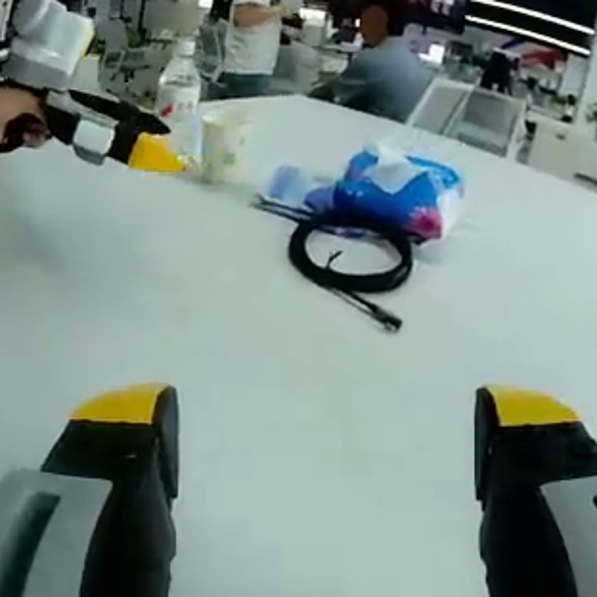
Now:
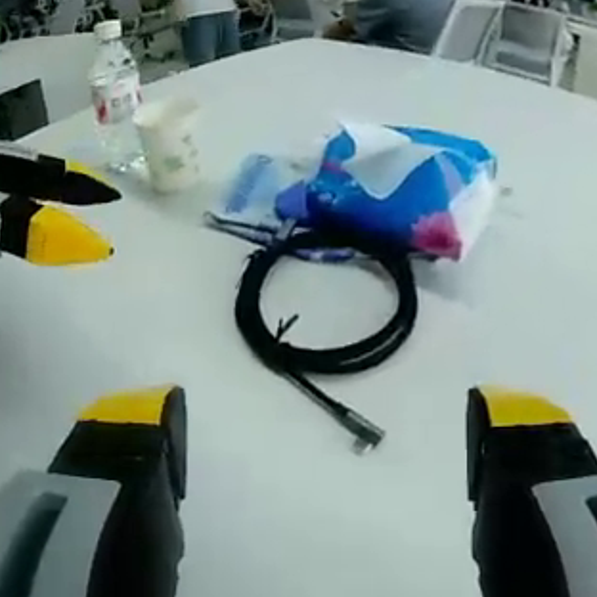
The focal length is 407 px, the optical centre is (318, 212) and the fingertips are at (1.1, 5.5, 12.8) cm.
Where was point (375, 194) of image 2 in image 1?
[388, 189]
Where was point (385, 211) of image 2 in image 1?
[392, 203]
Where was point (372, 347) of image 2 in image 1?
[386, 277]
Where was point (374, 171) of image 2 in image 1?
[386, 176]
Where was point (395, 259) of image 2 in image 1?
[396, 237]
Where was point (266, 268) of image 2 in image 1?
[308, 231]
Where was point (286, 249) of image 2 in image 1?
[318, 224]
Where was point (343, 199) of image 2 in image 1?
[364, 193]
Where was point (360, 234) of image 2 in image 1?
[372, 219]
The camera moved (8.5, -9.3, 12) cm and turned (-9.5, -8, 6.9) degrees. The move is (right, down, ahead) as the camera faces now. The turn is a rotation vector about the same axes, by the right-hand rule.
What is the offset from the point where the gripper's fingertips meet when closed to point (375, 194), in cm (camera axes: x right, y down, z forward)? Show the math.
In image 1: (388, 189)
Lens distortion: small
Without the rotation = (388, 189) rotated by (9.5, 8, -6.9) degrees = (443, 106)
Shift in y = 106 - 194 = -88 px
Pixels from centre = 106 - 212 = -106 px
Depth = (focal length * move down - pixels from centre * move ahead) / shift = (407 * (-9.3) - (-106) * 12) / (-88) = (-3785.1 - (-1272)) / (-88) = -2513.1 / (-88) = 28.6 cm
Right of the camera = (x - centre x) * depth / focal length = (375 - 318) * 28.6 / 407 = 4.0 cm
Down from the camera = (y - centre y) * depth / focal length = (194 - 212) * 28.6 / 407 = -1.3 cm
From the fingertips = (right, down, depth) - fingertips = (4.0, -1.3, 28.6) - (1.1, 5.5, 12.8) = (2.9, -6.8, 15.8) cm
Between the fingers? no
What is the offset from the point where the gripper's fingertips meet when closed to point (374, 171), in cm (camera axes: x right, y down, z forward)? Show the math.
In image 1: (386, 176)
Lens distortion: small
Without the rotation = (386, 176) rotated by (9.5, 8, -6.9) degrees = (440, 92)
Shift in y = 92 - 171 = -79 px
Pixels from centre = 92 - 212 = -120 px
Depth = (focal length * move down - pixels from centre * move ahead) / shift = (407 * (-9.3) - (-120) * 12) / (-79) = (-3785.1 - (-1440)) / (-79) = -2345.1 / (-79) = 29.7 cm
Right of the camera = (x - centre x) * depth / focal length = (374 - 318) * 29.7 / 407 = 4.1 cm
Down from the camera = (y - centre y) * depth / focal length = (171 - 212) * 29.7 / 407 = -3.0 cm
From the fingertips = (right, down, depth) - fingertips = (4.1, -3.0, 29.7) - (1.1, 5.5, 12.8) = (3.0, -8.5, 16.9) cm
Between the fingers? no
